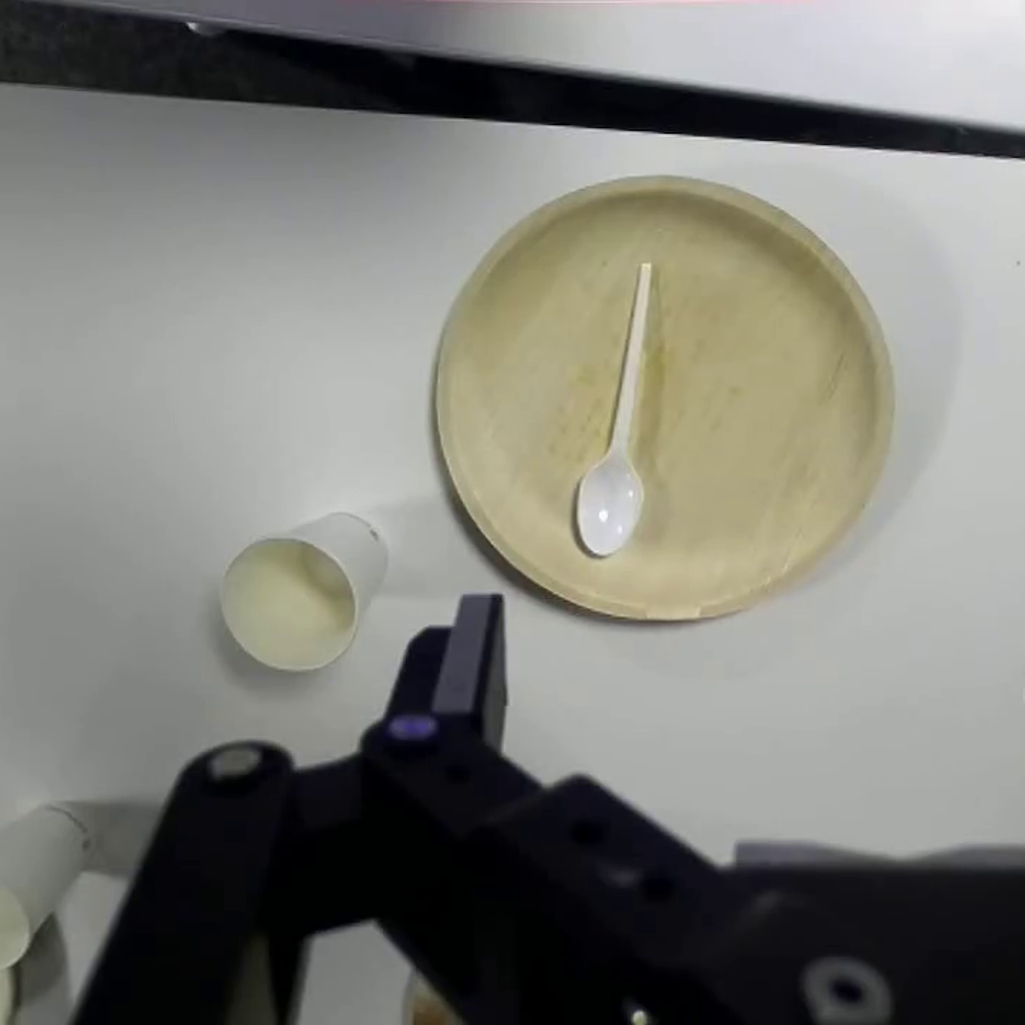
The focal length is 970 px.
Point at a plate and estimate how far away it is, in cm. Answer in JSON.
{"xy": [773, 414], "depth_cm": 55.0}
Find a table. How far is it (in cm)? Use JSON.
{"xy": [63, 342], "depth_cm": 59.3}
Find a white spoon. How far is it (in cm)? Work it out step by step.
Position in the image: (610, 504)
Edges: (598, 557), (650, 295)
Size in the image = sqrt((650 - 598)^2 + (557 - 295)^2) = 267 px
Real size ≈ 15.1 cm
Distance = focal length * real size / size in the image = 970 * 15.1 / 267 = 54.9 cm
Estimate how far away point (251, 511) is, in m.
0.609
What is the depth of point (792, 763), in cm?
61.0
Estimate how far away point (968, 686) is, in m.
0.583
